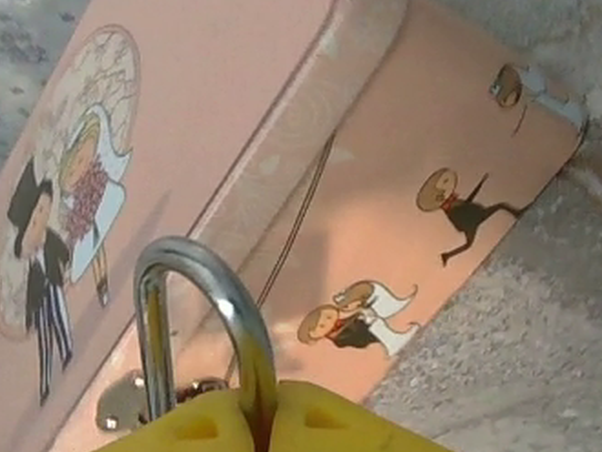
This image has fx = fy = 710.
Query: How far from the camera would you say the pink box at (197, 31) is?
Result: 19.0 cm.
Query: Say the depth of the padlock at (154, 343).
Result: 11.3 cm.
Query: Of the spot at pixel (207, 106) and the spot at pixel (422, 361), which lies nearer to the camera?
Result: The spot at pixel (207, 106).
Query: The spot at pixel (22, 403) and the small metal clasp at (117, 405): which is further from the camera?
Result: The spot at pixel (22, 403).
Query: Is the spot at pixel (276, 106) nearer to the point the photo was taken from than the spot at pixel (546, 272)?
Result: Yes.
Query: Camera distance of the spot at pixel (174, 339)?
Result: 17.2 cm.
